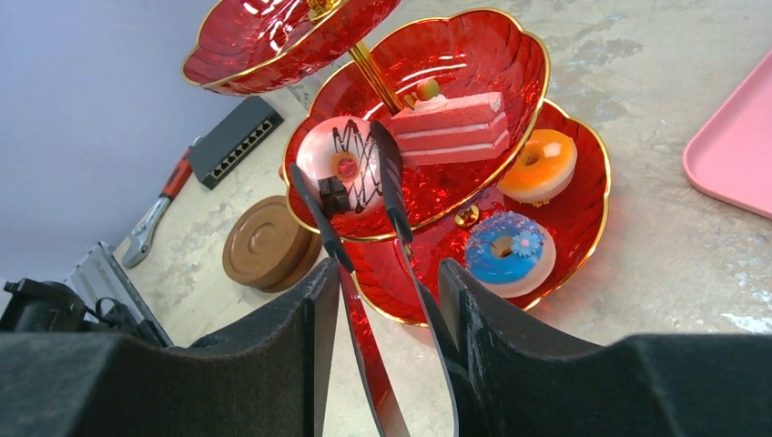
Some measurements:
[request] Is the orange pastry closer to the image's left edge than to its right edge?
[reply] No.
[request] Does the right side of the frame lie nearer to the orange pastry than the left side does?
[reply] Yes.
